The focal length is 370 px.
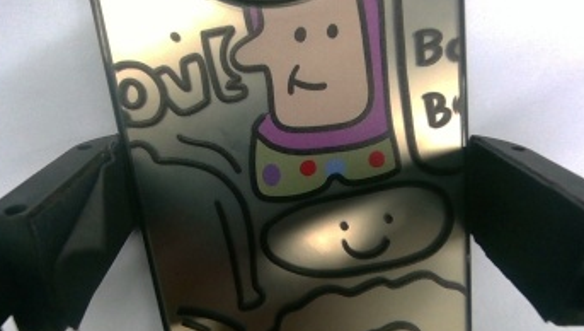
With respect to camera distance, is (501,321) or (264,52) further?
(501,321)

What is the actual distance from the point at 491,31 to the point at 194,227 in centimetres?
8.6

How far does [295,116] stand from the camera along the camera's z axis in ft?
0.25

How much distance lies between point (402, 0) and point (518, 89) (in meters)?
0.05

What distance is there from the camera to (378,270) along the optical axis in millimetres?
84

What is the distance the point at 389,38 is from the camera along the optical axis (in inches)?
2.91

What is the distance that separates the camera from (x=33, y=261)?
55 mm

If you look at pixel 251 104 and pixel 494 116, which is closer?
pixel 251 104

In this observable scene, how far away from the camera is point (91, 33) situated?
0.09m

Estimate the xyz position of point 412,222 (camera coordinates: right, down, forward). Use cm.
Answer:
(2.6, 1.3, 8.2)

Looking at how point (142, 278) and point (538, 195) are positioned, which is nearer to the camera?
point (538, 195)

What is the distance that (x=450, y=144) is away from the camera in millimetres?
79

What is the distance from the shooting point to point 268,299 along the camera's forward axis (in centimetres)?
8.3

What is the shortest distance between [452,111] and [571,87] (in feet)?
0.15

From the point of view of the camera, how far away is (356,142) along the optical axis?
0.253 feet

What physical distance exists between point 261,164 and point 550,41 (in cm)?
8.1

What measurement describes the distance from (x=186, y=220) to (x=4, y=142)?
0.05m

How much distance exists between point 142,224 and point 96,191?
0.01 m

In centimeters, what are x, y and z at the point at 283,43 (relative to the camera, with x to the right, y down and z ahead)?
(-0.2, -2.4, 7.2)

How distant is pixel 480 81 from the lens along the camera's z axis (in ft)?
0.32

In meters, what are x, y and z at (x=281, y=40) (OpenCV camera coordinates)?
(-0.002, -0.024, 0.072)
